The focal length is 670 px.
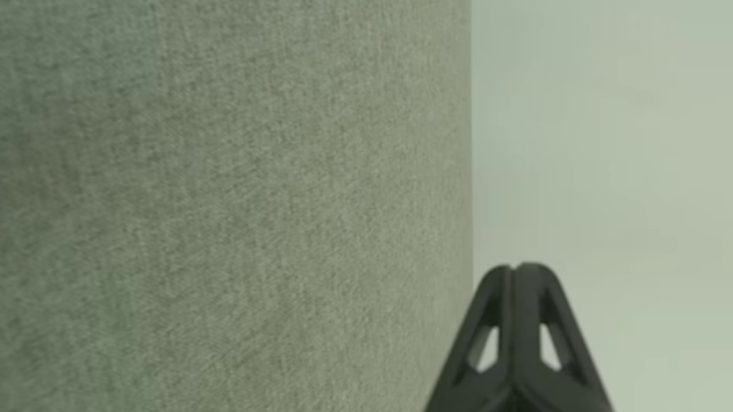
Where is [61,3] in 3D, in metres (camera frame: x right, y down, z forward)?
(-0.049, -0.033, 0.120)

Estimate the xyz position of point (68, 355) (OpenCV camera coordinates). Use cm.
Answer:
(-5.3, 2.7, 13.2)

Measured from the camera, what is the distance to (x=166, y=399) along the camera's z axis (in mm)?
158

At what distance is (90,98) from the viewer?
0.421 feet

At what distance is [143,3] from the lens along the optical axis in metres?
0.136

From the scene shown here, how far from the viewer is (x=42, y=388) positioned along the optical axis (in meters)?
0.127

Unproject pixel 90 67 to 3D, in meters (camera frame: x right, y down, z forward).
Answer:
(-0.047, -0.024, 0.127)

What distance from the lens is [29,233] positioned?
0.398ft

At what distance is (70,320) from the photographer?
0.131m

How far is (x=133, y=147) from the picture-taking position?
0.456 feet

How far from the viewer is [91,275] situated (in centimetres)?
13.4

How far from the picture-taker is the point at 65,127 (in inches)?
4.92
